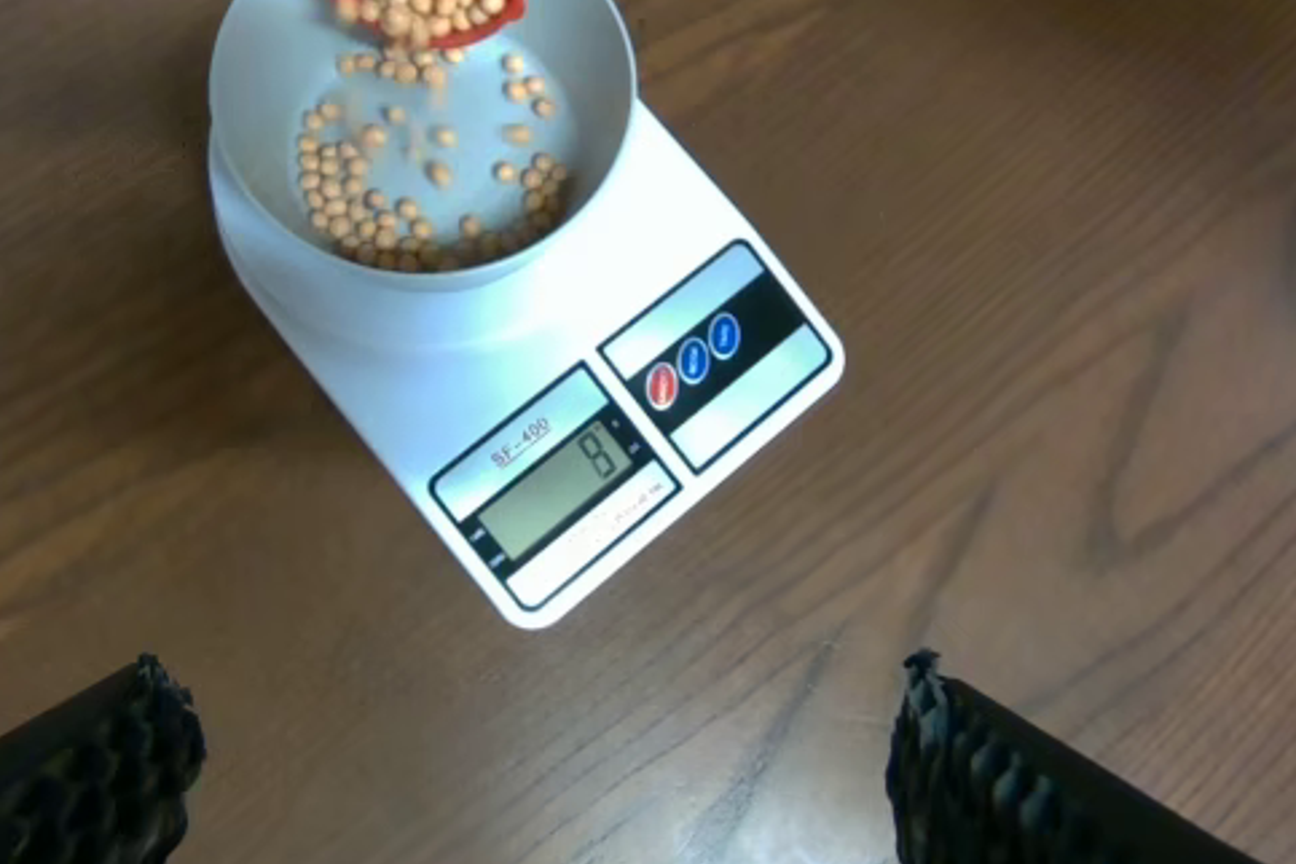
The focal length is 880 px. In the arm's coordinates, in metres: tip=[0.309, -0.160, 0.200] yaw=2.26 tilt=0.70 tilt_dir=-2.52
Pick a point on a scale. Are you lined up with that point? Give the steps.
Scale: pixel (564, 379)
Where the gripper would land if lowered straight down: (509, 659)
Gap right in the image ≈ 0.016 m
Gap up in the image ≈ 0.092 m
Image right, in the arm's axes = (cos(yaw), sin(yaw)) = (cos(2.26), sin(2.26)) = (-0.636, 0.772)
Image up, in the arm's axes = (-sin(yaw), cos(yaw)) = (-0.772, -0.636)
Move = gap right · image right + gap up · image up = 0.016 · (-0.636, 0.772) + 0.092 · (-0.772, -0.636) = (-0.081, -0.046) m
Target = tip + move = (0.309, -0.160) + (-0.081, -0.046) = (0.228, -0.206) m
Distance to move = √((-0.081)² + (-0.046)²) = 0.093 m
Lined up (within 0.02 m)? 0.093 ≥ 0.02, so no
